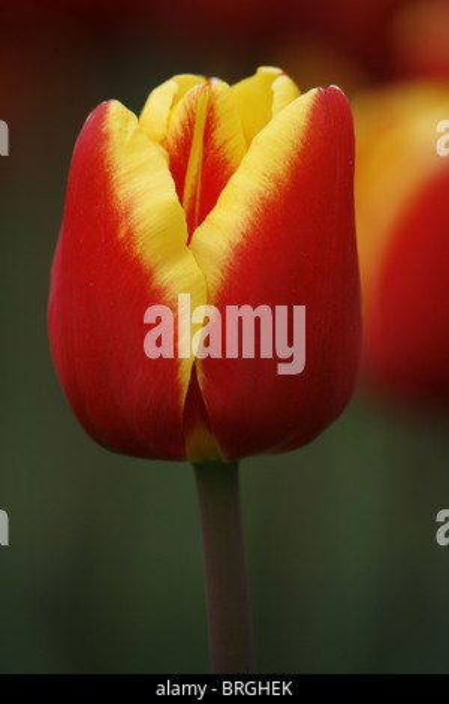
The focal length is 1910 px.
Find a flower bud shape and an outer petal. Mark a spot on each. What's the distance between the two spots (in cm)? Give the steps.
Flower bud shape: at (216, 253), depth ≈ 30.8 cm
Outer petal: at (285, 268), depth ≈ 30.4 cm
Difference across the image ≈ 1.1 cm
Depth difference = 30.8 - 30.4 = 0.4 cm
Total distance = √(difference across the image² + depth difference²) = √(1.1² + 0.4²) = 1.2 cm
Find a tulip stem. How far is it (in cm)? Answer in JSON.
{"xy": [225, 568], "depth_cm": 32.1}
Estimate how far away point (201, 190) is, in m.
0.317
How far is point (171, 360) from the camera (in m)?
0.308
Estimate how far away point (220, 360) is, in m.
0.308
